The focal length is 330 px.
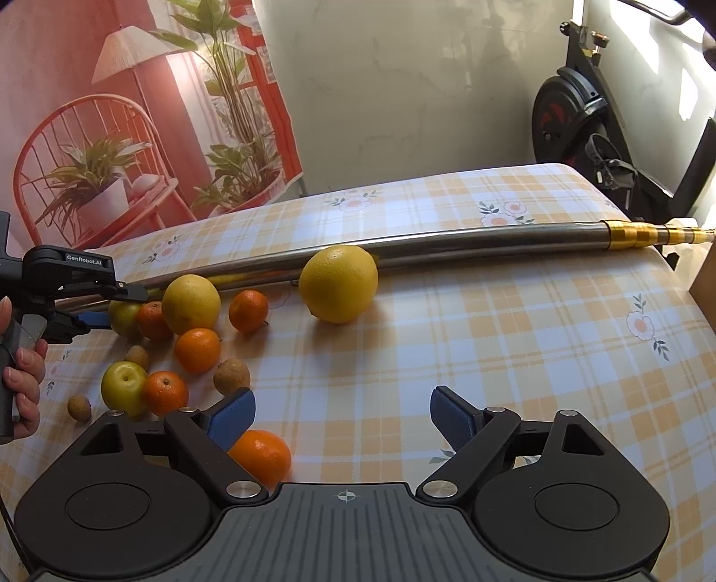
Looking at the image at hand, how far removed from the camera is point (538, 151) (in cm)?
99.2

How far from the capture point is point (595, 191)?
1.082ft

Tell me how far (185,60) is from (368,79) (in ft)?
2.243

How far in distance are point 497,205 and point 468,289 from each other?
0.476ft

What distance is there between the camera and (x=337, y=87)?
1.058m

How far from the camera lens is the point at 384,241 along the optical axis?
0.281m

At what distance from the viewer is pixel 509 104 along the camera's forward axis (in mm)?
1047

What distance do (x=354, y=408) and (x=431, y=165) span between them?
132.7 centimetres

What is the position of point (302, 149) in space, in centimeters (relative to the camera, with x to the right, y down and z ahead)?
(-16.2, -65.9, 122.8)

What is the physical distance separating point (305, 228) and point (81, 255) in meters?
0.245

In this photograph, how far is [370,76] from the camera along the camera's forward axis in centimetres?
102.4

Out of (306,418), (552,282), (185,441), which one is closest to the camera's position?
(185,441)

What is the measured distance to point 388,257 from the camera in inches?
11.13

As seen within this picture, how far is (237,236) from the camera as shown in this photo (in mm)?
400

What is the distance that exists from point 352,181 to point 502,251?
1.196m

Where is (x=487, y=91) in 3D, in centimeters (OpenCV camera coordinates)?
(58.0, -88.5, 102.4)

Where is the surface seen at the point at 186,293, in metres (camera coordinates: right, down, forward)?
(-0.131, -0.017, 0.259)

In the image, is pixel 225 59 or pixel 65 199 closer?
pixel 65 199

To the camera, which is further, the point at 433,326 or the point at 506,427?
the point at 433,326

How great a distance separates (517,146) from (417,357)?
1.394m

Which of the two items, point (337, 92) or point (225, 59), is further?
point (337, 92)

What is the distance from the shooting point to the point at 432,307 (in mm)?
257

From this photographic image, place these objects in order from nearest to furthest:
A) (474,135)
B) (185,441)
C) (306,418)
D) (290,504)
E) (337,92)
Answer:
1. (290,504)
2. (185,441)
3. (306,418)
4. (337,92)
5. (474,135)
